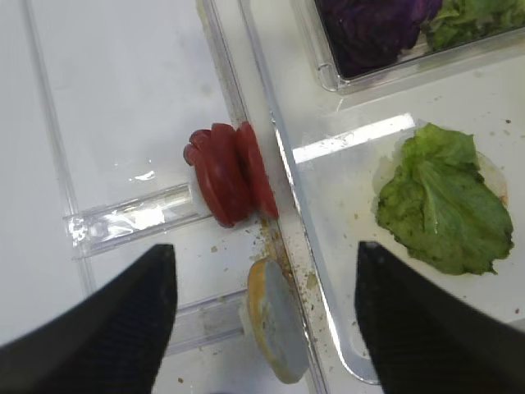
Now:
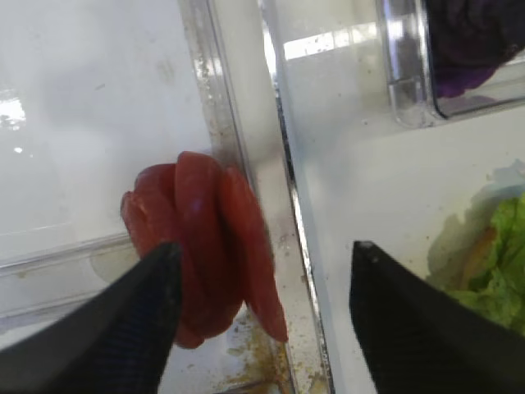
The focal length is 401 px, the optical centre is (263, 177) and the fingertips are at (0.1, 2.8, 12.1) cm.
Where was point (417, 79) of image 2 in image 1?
[329, 62]
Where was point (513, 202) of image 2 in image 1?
[413, 138]
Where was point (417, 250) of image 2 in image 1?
[364, 181]
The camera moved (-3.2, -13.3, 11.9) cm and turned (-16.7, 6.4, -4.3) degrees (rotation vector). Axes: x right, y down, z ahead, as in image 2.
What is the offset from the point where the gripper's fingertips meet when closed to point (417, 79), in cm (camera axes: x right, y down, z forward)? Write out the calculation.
In image 1: (329, 62)
Lens distortion: small
With the camera's turn undone = (329, 62) rotated by (16.7, -6.4, 4.3) degrees = (303, -73)
Disparity in y = -73 − 79 = -152 px
Pixels from centre = -73 − 177 = -250 px
Depth = (focal length × move down − pixels from centre × move ahead) ÷ disparity = (401 × (-13.3) − (-250) × 11.9) ÷ (-152) = (-5333.3 − (-2975)) ÷ (-152) = -2358.3 ÷ (-152) = 15.5 cm
Right of the camera = (x − centre x) × depth ÷ focal length = (417 − 263) × 15.5 ÷ 401 = 6.0 cm
Down from the camera = (y − centre y) × depth ÷ focal length = (79 − 177) × 15.5 ÷ 401 = -3.8 cm
From the fingertips = (right, down, depth) − fingertips = (6.0, -3.8, 15.5) − (0.1, 2.8, 12.1) = (5.9, -6.6, 3.4) cm
Would the fingertips close on that exact spot? no
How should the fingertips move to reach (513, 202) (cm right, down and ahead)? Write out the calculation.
In image 1: (413, 138)
Lens distortion: small
With the camera's turn undone = (413, 138) rotated by (16.7, -6.4, 4.3) degrees = (379, 27)
Disparity in y = 27 − 202 = -175 px
Pixels from centre = 27 − 177 = -150 px
Depth = (focal length × move down − pixels from centre × move ahead) ÷ disparity = (401 × (-13.3) − (-150) × 11.9) ÷ (-175) = (-5333.3 − (-1785)) ÷ (-175) = -3548.3 ÷ (-175) = 20.3 cm
Right of the camera ≈ 12.5 cm
Down from the camera ≈ 1.2 cm
From the fingertips = (right, down, depth) − fingertips = (12.5, 1.2, 20.3) − (0.1, 2.8, 12.1) = (12.4, -1.6, 8.2) cm
Would the fingertips close on that exact spot? no
